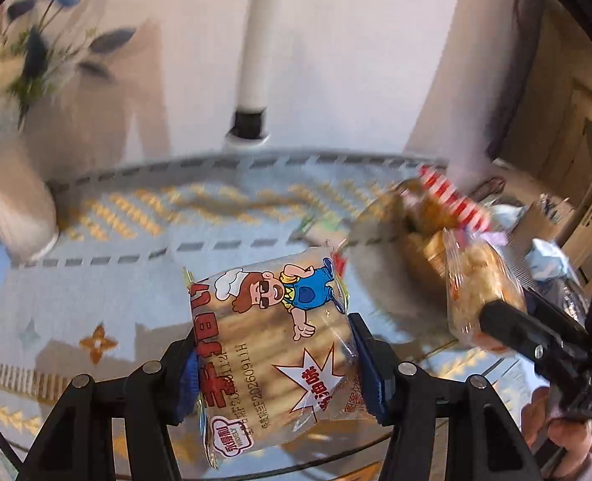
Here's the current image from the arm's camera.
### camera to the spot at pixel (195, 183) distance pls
I'd estimate 266 millimetres.

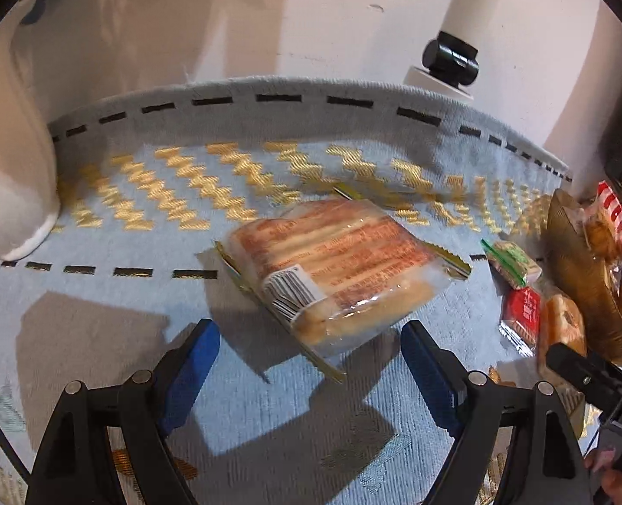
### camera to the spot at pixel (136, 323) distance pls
I'd estimate 111 millimetres.

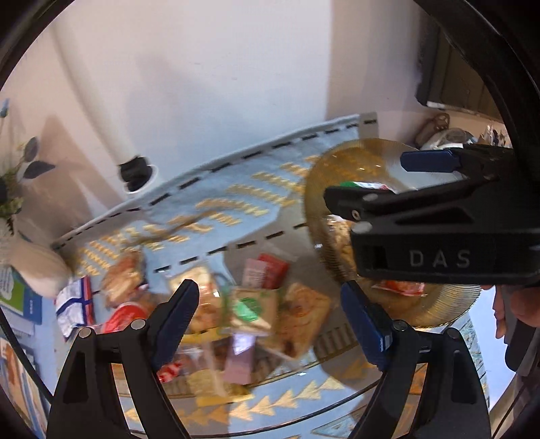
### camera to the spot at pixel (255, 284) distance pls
I'd estimate 220 millimetres.

